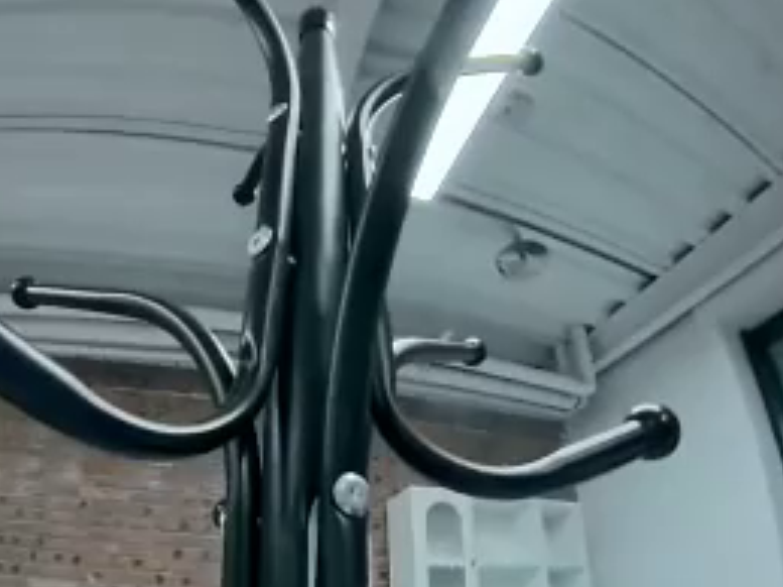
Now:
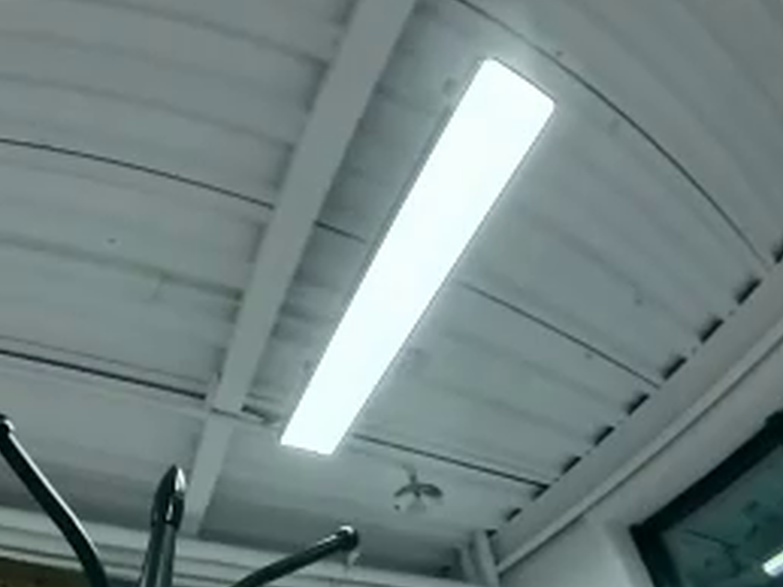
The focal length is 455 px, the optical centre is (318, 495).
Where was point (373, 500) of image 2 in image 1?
[467, 280]
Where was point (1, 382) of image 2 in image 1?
[66, 165]
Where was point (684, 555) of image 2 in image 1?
out of view
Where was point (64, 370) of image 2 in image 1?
[130, 141]
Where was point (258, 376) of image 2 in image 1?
hidden
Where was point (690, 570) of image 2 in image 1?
out of view
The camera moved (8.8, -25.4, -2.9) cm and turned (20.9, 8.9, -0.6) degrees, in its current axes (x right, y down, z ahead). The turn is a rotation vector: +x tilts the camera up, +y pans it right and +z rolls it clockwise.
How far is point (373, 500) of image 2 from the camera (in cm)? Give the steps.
In image 1: (467, 280)
Lens distortion: too large to triangulate
Estimated depth ≈ 242.5 cm
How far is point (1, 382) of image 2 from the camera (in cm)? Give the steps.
In image 1: (66, 165)
Lens distortion: too large to triangulate
Estimated depth ≈ 163.1 cm
